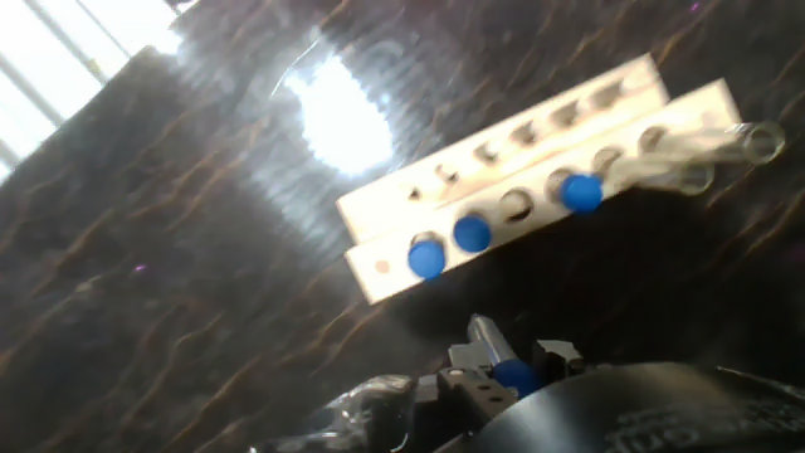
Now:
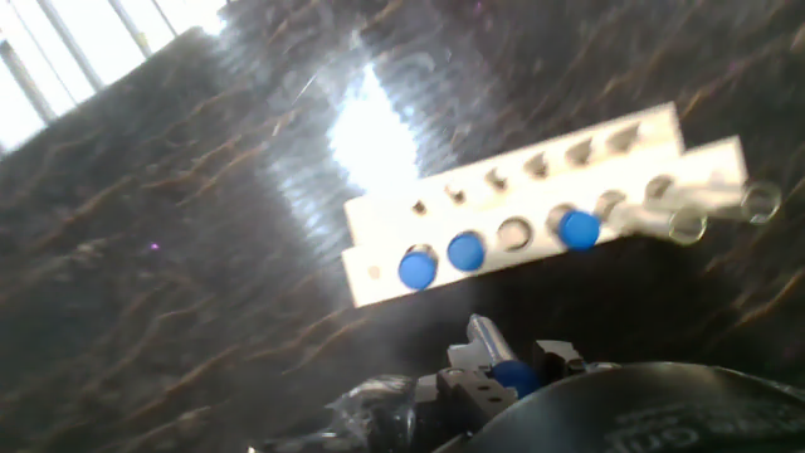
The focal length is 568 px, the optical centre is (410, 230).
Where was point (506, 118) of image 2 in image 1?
[484, 92]
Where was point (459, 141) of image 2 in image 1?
[441, 121]
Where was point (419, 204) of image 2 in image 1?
[415, 191]
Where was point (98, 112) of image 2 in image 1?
[65, 148]
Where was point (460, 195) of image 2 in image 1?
[454, 175]
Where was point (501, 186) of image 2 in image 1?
[491, 160]
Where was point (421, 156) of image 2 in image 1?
[405, 142]
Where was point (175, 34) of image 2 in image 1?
[129, 56]
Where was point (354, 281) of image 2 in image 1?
[363, 278]
